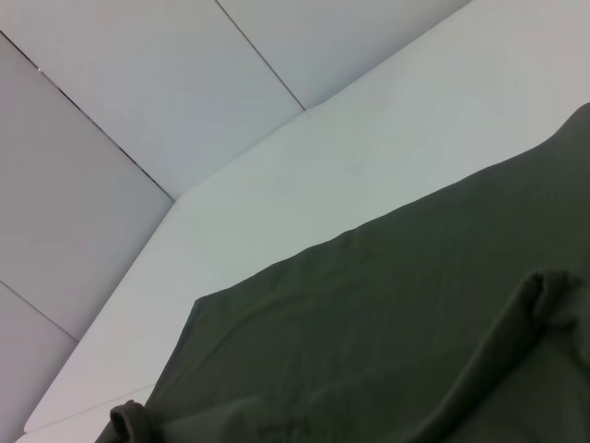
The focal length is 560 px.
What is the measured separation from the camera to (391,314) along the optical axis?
419mm

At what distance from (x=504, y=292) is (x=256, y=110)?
0.786 m

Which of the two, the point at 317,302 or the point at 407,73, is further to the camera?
the point at 407,73

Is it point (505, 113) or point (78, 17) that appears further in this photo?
point (78, 17)

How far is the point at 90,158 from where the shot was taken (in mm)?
1152

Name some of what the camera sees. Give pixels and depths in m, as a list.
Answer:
- shirt (387, 342): 0.397 m

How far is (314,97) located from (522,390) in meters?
0.794

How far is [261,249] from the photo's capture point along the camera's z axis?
0.704 meters

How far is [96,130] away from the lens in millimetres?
1185

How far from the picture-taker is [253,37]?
966 mm

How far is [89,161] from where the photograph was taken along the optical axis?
1.148 metres

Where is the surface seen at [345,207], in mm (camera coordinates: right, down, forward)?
(50, -19, 619)

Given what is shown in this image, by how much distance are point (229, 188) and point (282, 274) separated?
18.37 inches

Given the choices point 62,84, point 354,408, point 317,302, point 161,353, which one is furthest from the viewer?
point 62,84

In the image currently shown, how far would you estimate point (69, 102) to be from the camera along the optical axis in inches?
45.66

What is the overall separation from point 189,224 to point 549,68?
0.702 metres

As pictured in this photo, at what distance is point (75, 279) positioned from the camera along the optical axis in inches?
40.64

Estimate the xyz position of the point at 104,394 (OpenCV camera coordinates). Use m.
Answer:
(-0.249, 0.217, 0.718)
